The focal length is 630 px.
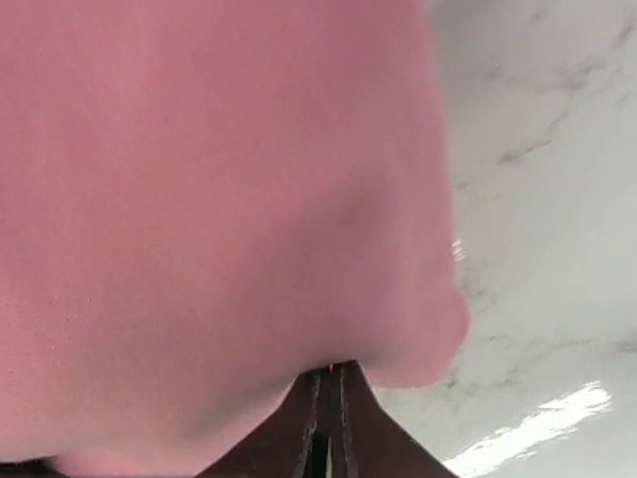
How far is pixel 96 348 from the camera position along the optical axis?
0.12m

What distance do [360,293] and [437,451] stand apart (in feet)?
0.56

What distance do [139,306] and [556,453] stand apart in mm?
228

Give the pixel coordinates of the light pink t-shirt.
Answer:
(104, 166)

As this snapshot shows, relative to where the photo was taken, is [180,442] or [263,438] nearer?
[263,438]

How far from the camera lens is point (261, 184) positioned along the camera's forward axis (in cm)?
12.4

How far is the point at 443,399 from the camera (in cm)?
27.1

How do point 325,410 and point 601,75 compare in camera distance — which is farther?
point 601,75

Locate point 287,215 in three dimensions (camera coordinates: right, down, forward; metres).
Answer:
(-0.006, -0.004, 0.127)

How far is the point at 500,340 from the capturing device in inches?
10.28

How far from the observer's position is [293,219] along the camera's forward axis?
0.13 meters

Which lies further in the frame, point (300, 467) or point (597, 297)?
point (597, 297)

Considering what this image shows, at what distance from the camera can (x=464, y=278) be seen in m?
0.25

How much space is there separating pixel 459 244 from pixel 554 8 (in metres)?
0.09

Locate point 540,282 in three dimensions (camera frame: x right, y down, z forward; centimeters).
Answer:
(9.1, 1.8, 25.3)

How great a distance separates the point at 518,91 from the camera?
232mm

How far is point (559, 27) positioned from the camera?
0.739 ft
